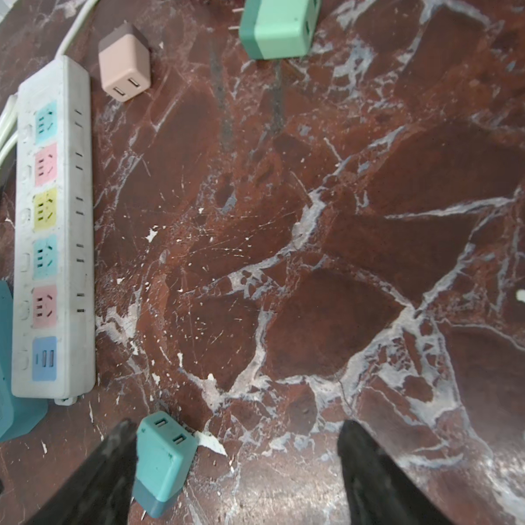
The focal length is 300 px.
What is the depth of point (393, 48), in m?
0.18
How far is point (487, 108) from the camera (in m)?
0.16
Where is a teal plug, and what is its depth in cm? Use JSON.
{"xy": [278, 22], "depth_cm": 19.3}
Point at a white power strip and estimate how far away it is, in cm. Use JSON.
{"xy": [54, 362], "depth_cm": 25.0}
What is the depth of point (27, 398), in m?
0.28
